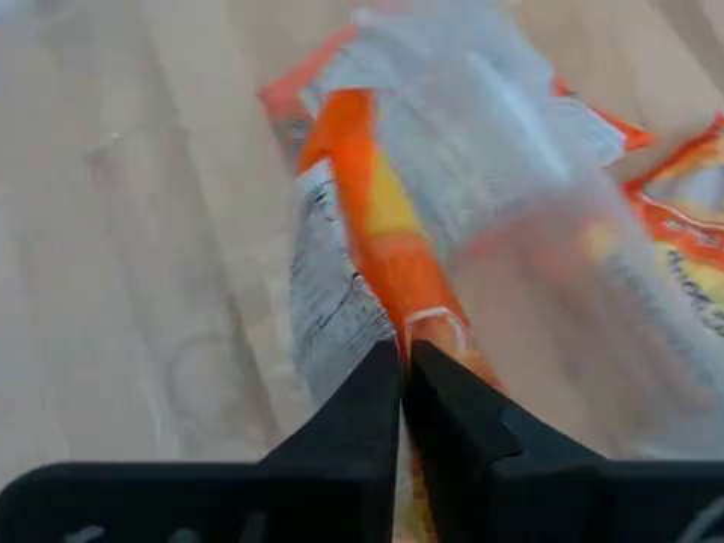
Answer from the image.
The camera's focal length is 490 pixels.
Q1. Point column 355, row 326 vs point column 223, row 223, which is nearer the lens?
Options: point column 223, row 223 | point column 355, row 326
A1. point column 355, row 326

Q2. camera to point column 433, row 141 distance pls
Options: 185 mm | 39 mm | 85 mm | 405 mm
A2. 185 mm

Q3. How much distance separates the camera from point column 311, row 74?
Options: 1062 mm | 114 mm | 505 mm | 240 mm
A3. 240 mm

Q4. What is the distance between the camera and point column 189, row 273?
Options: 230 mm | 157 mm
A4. 230 mm

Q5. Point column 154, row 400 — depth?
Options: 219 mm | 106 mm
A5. 219 mm

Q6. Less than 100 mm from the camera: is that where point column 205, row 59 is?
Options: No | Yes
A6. No

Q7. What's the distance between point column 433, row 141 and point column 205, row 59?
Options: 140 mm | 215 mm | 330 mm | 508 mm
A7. 140 mm

